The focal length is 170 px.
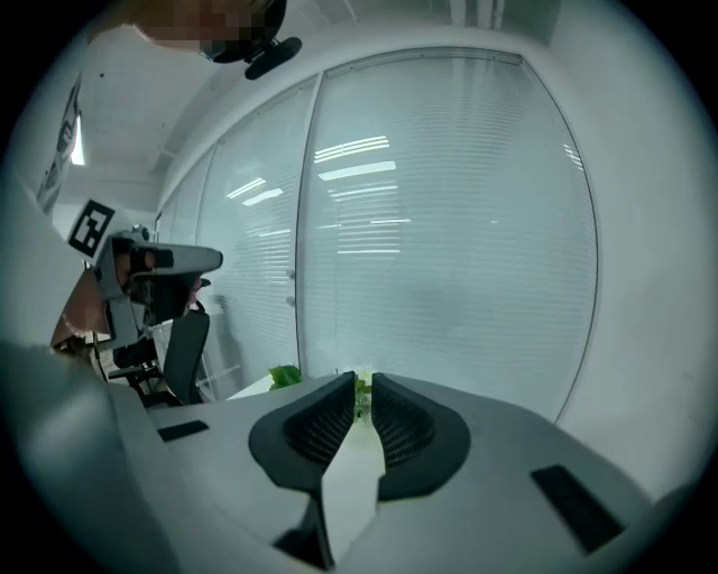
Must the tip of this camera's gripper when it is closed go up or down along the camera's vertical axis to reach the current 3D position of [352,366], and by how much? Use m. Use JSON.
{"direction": "down", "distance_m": 0.228}

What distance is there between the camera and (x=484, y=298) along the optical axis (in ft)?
1.45

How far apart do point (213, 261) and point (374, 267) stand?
0.46 m

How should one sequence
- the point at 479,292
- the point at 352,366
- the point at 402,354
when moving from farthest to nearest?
the point at 352,366
the point at 402,354
the point at 479,292

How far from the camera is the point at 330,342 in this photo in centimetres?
63.4

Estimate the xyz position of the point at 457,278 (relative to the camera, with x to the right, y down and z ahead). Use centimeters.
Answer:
(28.6, -3.9, 46.7)

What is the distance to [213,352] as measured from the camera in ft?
3.45

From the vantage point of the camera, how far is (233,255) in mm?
832

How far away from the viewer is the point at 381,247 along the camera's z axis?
1.774 feet

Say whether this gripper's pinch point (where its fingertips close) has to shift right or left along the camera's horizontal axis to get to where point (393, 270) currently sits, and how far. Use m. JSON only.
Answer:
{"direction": "right", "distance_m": 0.109}

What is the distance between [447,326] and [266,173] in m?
1.08

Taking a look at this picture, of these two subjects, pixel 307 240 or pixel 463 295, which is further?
pixel 307 240

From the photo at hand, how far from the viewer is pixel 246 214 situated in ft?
2.55

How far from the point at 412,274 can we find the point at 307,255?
0.40m

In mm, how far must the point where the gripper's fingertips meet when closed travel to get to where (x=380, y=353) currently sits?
492

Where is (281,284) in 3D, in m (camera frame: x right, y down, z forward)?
(-0.352, -0.032, 0.702)

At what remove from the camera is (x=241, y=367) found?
0.91 metres

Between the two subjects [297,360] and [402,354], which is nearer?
[402,354]

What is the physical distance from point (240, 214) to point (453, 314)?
1136mm

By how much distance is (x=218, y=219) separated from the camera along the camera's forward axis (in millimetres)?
891

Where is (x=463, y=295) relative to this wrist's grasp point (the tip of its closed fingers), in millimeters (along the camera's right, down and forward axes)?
(313, -41, 356)

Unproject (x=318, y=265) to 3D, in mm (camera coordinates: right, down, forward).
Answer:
(-165, -100, 630)

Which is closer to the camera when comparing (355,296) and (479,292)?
(479,292)

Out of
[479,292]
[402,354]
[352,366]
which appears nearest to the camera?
[479,292]

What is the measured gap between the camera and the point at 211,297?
0.97m

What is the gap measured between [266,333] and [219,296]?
1.709 feet

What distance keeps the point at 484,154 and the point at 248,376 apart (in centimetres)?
157.5
